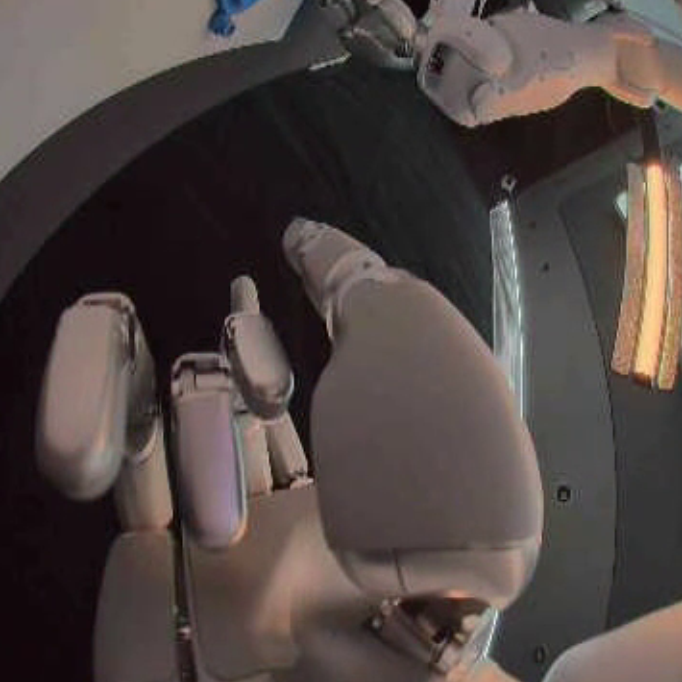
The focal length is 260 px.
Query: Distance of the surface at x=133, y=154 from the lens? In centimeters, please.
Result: The camera is 19.5 cm from the surface at x=133, y=154.
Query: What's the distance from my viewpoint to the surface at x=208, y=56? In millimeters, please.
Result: About 187 mm from the camera.
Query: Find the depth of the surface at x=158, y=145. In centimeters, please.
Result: It's 22.6 cm away.
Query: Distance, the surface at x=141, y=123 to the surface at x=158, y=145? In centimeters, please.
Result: About 5.8 cm.
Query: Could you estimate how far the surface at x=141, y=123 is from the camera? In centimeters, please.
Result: Estimated at 17.3 cm.
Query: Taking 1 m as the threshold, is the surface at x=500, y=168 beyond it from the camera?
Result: yes
